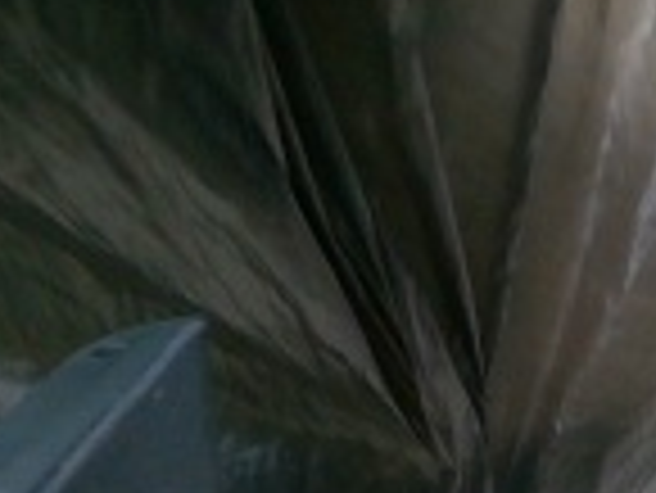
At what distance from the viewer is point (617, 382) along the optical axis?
14.2 centimetres

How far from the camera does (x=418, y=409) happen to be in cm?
13.9

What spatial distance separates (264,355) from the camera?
139 mm

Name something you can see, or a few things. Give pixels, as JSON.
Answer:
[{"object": "crinkled bag", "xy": [214, 97]}]

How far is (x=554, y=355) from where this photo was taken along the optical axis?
0.457 ft

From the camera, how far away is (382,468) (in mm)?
141

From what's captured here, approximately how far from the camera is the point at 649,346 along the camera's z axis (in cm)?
14.3
